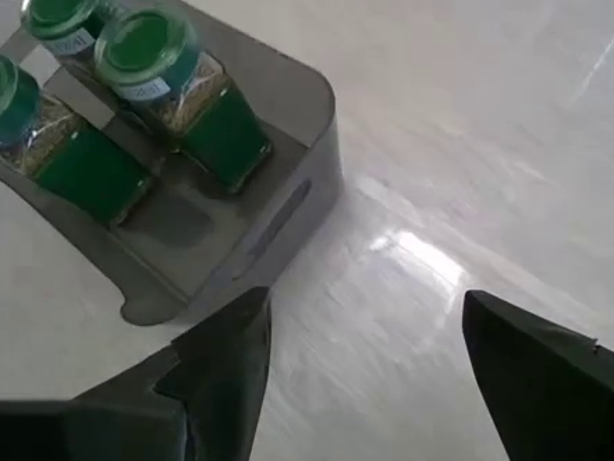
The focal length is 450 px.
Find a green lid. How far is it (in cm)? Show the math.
Location: (146, 48)
Edges: (98, 45), (199, 52)
Apparent size = √((199 - 98)² + (52 - 45)²) = 101 px
Physical size ≈ 4.8 cm
Distance = focal length · physical size / apparent size = 450 · 4.8 / 101 = 21.4 cm
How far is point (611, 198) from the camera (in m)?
0.245
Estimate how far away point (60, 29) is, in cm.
21.3
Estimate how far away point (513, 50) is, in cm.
28.9
